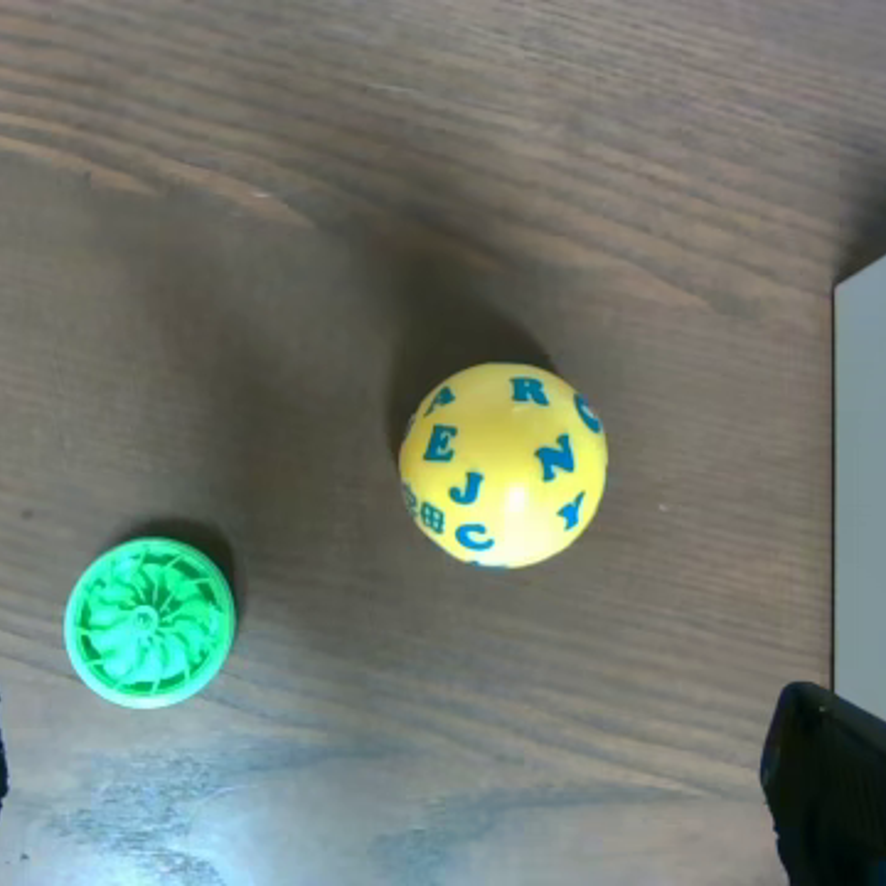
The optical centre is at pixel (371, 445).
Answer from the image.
- how far is the yellow ball from the camera along each axis (x right, y down, z forward)? give three numbers in inches.
= (1.5, 0.0, 9.1)
- Output the position of the green disc relative to the camera: x, y, z in inches, axes x right, y down, z forward.
= (-2.7, 2.0, 9.7)
